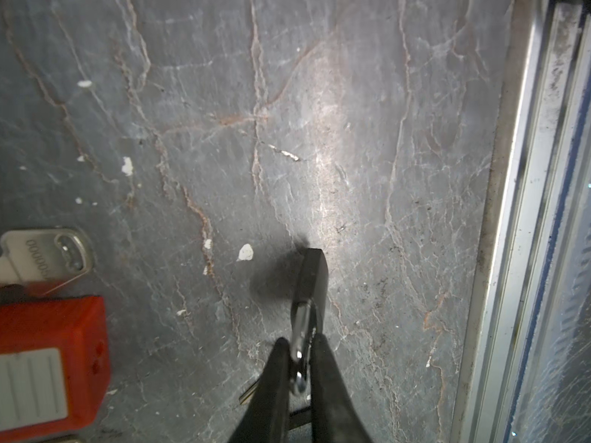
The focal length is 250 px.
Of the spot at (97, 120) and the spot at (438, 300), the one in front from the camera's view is the spot at (97, 120).
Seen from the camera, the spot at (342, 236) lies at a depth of 13.0 cm.
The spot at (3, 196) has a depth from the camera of 8.4 cm.
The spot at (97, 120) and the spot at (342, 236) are 10.9 cm apart.
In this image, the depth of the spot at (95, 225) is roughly 9.5 cm.
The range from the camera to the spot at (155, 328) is 11.3 cm.
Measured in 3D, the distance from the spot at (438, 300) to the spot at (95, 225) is 19.0 cm.
